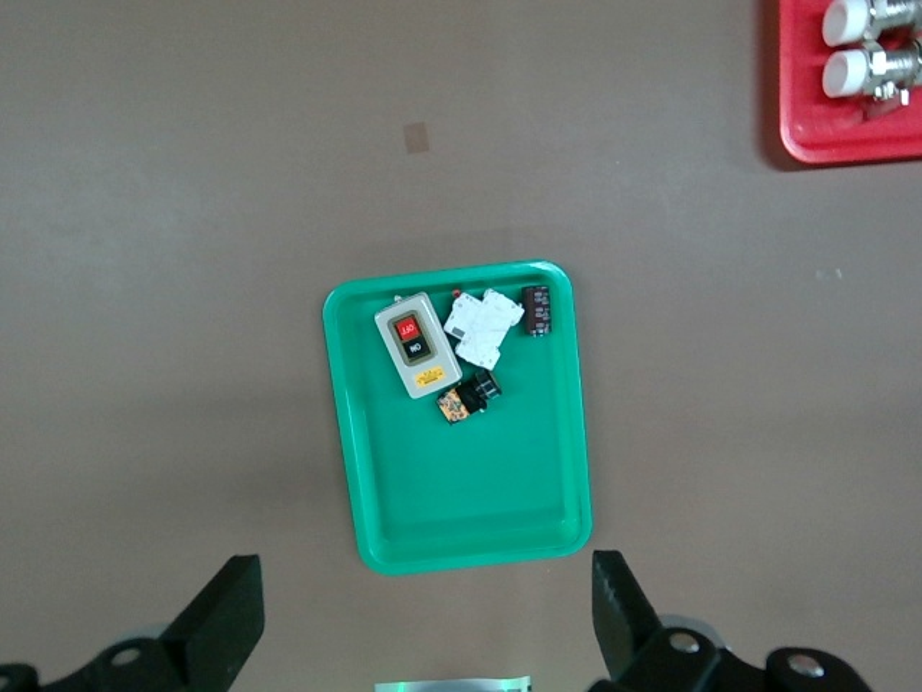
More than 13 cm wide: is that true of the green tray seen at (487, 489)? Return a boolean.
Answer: True
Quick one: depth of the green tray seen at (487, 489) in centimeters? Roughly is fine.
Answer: The range from the camera to the green tray seen at (487, 489) is 65 cm.
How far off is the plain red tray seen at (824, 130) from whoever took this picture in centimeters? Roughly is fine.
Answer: From the lens, the plain red tray seen at (824, 130) is about 59 cm away.
